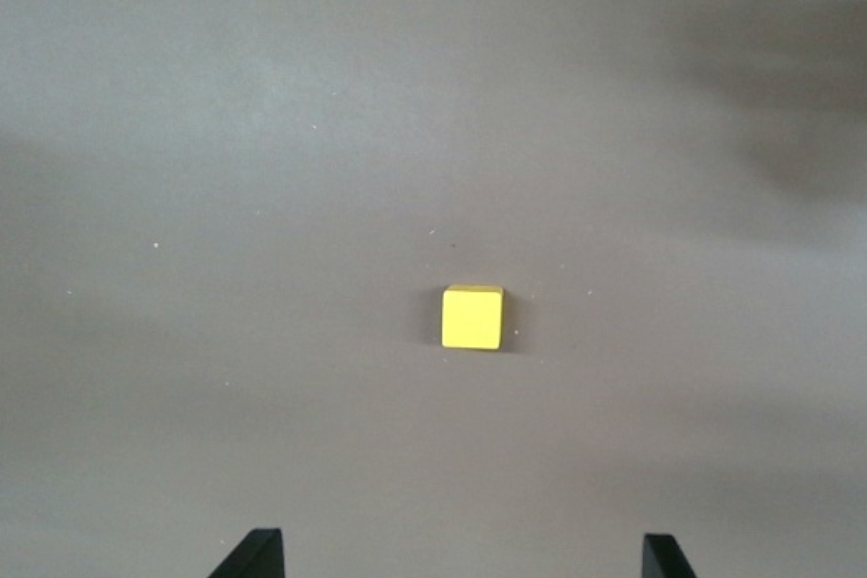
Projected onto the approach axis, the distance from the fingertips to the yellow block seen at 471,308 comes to 0.366 metres.
